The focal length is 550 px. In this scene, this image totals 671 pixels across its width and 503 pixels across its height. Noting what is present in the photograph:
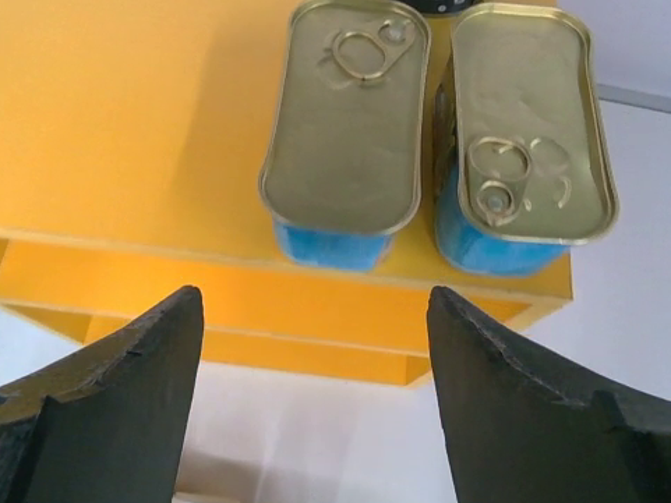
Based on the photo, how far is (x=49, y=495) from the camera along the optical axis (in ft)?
0.214

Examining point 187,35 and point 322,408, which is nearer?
point 187,35

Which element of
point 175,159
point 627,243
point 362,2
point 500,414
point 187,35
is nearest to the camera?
point 500,414

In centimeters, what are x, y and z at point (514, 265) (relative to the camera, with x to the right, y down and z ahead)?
(6.8, 0.5, 21.0)

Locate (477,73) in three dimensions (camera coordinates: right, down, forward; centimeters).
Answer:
(5.4, -6.8, 20.6)

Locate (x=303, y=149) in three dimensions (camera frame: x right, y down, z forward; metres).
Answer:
(-0.011, -0.036, 0.191)

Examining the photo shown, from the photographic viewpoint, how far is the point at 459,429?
117 millimetres

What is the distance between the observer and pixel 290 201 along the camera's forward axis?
0.603 feet

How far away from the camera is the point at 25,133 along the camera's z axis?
241 millimetres

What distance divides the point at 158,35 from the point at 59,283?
0.203m

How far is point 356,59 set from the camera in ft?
0.674

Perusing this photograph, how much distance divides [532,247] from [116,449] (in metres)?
0.152

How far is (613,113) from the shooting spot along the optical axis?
69.7 centimetres

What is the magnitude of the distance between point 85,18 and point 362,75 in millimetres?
157

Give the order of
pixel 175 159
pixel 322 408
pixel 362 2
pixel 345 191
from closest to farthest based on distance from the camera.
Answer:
1. pixel 345 191
2. pixel 362 2
3. pixel 175 159
4. pixel 322 408

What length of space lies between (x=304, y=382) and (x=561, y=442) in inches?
19.64

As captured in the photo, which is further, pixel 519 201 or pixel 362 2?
pixel 362 2

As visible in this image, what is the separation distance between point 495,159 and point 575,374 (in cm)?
11.9

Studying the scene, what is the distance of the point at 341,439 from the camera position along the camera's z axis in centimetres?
53.6

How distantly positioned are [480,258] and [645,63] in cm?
61.0

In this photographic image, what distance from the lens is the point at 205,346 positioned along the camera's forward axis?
552 mm

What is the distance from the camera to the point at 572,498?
0.217 feet

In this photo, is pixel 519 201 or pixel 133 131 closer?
pixel 519 201
